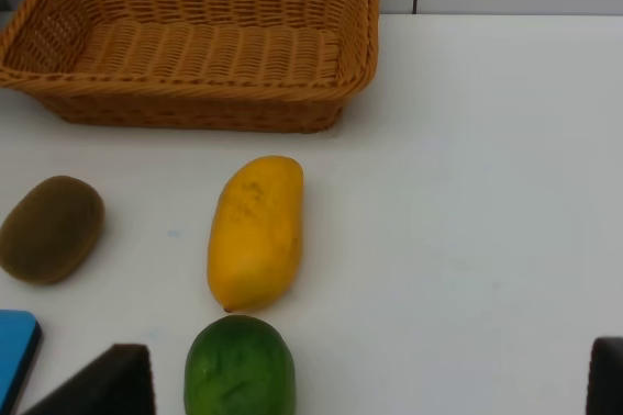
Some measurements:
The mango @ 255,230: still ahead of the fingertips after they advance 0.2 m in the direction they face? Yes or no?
Yes.

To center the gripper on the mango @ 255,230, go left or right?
Left.

